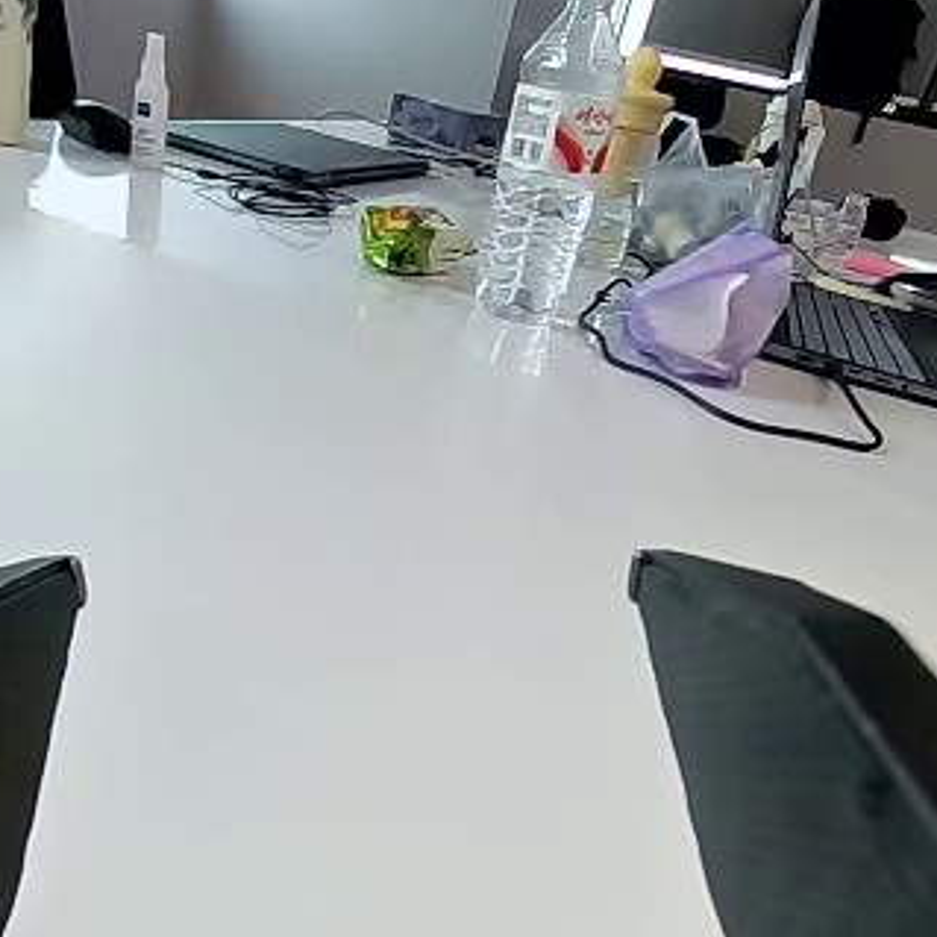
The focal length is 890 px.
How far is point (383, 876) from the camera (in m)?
0.209
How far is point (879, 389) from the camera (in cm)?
66.0
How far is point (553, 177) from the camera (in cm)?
60.3
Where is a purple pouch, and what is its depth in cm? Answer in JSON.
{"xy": [703, 321], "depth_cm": 57.8}
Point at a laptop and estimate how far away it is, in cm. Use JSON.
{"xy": [923, 359], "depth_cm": 72.2}
